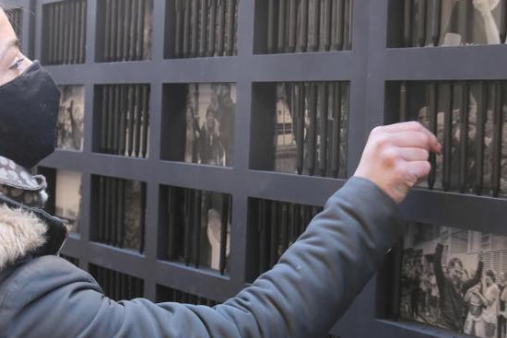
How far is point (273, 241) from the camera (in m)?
1.420
